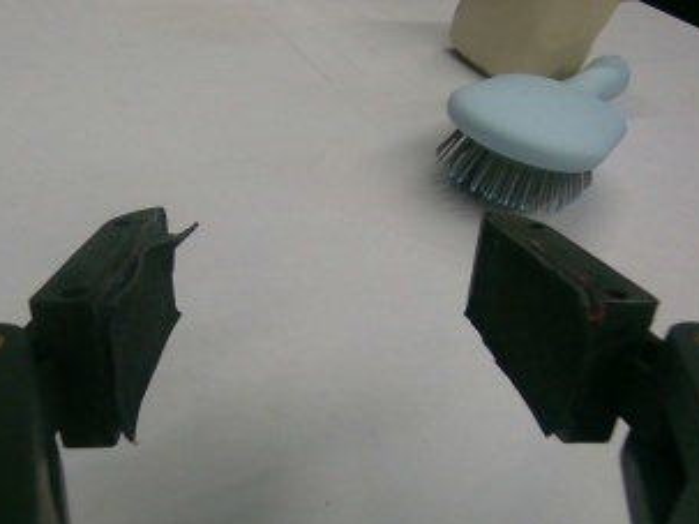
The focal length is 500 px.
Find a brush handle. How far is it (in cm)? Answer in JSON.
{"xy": [600, 77], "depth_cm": 31.1}
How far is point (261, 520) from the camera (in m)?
0.122
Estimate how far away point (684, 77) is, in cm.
44.0
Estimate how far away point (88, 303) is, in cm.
7.2
